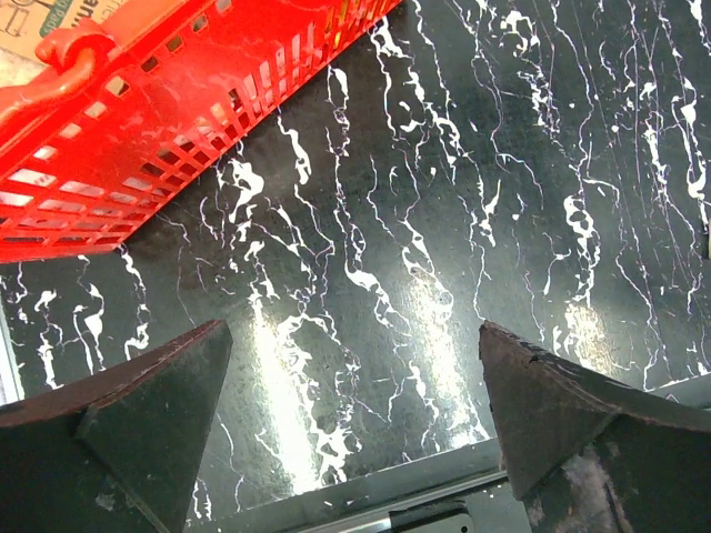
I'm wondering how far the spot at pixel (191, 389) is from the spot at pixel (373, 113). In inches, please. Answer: Looks like 13.8 inches.
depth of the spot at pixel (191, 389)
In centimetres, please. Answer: Its depth is about 11.4 centimetres.
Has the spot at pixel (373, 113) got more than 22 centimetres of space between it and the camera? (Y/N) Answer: Y.
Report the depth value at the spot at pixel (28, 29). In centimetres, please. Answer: 23.2 centimetres, roughly.
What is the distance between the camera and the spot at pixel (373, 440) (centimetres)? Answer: 39.8 centimetres, roughly.
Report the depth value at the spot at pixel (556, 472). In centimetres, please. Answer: 9.1 centimetres.
